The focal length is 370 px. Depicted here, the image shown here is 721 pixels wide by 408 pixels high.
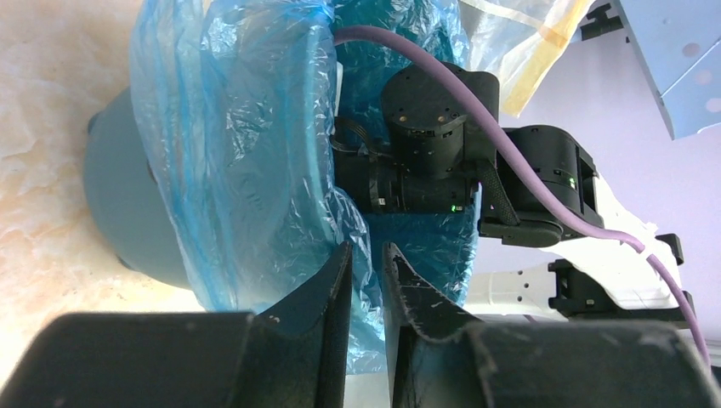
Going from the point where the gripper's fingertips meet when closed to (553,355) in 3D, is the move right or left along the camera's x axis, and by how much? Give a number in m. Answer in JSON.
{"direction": "right", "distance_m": 0.016}

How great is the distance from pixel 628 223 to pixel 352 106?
0.834 feet

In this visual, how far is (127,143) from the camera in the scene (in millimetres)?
250

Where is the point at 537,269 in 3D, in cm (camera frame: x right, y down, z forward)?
(21.9, 8.4, 46.9)

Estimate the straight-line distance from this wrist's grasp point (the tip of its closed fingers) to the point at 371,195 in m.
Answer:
0.136

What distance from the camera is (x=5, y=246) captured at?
10.46 inches

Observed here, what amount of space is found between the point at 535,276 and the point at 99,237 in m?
0.477

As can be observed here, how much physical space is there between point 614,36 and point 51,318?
0.863m

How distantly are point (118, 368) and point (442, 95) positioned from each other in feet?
0.672

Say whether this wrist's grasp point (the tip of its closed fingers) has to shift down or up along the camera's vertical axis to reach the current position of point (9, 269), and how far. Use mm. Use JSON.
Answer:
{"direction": "down", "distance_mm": 29}

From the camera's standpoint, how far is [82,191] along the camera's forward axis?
308 millimetres

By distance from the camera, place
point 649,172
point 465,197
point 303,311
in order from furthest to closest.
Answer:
point 649,172, point 465,197, point 303,311

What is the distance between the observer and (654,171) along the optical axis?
676 mm

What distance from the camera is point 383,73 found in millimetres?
300

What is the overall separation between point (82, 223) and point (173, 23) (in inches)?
9.48

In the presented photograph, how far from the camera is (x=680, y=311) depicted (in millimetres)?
342

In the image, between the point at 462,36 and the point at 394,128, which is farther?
the point at 462,36

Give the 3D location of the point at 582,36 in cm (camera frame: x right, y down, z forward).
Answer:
(36.8, -28.6, 61.8)

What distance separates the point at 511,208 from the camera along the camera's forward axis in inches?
9.55

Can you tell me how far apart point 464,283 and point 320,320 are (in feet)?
0.777

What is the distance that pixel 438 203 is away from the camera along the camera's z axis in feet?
0.898

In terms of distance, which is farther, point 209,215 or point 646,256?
point 646,256

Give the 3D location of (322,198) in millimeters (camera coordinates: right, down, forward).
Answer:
(-17, -2, 146)

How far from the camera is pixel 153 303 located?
0.354 metres

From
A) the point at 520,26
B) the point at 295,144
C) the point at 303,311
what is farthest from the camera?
the point at 520,26

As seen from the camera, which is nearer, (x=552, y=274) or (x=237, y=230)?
(x=237, y=230)

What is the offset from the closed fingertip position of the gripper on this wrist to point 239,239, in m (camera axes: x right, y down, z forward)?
(-0.056, -0.004, 0.012)
